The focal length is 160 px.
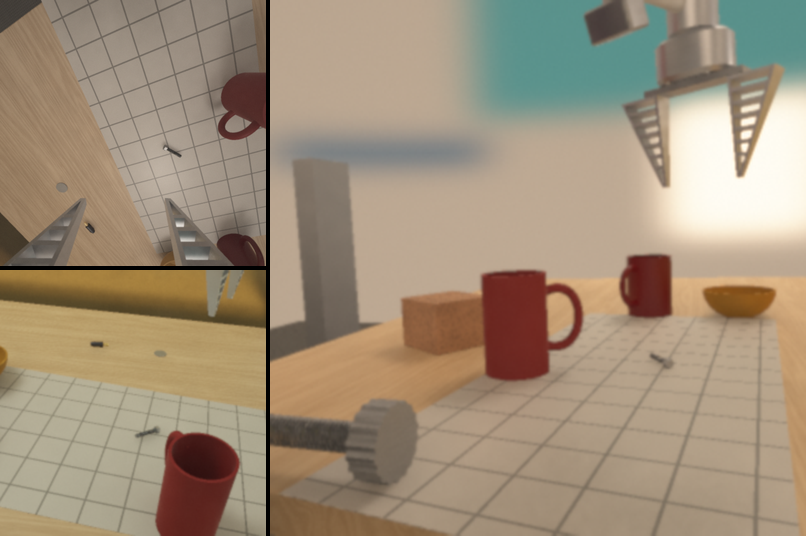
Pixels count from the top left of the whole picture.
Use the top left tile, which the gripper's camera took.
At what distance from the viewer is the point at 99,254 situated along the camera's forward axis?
16.64 inches

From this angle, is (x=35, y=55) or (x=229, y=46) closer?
(x=229, y=46)

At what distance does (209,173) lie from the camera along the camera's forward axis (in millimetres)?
316

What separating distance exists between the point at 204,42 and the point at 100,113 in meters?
0.197

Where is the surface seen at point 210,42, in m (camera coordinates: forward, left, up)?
(0.239, -0.114, 0.133)

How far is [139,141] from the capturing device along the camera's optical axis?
302mm

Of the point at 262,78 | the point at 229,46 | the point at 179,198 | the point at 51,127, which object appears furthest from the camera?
the point at 179,198

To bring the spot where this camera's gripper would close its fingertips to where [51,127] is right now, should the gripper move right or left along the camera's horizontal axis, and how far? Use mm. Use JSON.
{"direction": "left", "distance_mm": 147}

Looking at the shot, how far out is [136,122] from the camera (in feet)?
0.950

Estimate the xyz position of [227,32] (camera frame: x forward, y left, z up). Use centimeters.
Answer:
(23.3, -13.6, 14.5)

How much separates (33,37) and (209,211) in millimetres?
460

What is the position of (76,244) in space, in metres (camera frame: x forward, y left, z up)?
(0.414, 0.145, -0.283)

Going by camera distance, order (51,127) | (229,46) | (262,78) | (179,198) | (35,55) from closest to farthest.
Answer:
1. (262,78)
2. (229,46)
3. (35,55)
4. (51,127)
5. (179,198)

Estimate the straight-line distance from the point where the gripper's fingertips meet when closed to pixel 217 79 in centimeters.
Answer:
23.5

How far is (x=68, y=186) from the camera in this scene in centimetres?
35.1

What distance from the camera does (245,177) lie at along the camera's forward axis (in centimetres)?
31.4

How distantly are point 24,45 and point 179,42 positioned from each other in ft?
0.793

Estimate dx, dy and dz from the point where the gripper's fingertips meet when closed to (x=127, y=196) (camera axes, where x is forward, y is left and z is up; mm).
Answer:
(222, 7, -82)

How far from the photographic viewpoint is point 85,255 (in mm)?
428

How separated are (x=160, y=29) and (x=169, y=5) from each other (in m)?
0.031

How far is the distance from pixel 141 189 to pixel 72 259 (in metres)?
0.299

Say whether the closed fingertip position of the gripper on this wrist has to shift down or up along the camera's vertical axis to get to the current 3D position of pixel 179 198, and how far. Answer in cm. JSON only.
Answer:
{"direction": "down", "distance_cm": 8.4}

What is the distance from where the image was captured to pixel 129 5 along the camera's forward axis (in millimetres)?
230

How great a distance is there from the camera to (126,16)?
9.22 inches

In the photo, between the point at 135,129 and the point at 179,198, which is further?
the point at 179,198

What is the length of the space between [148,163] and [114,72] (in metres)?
0.177
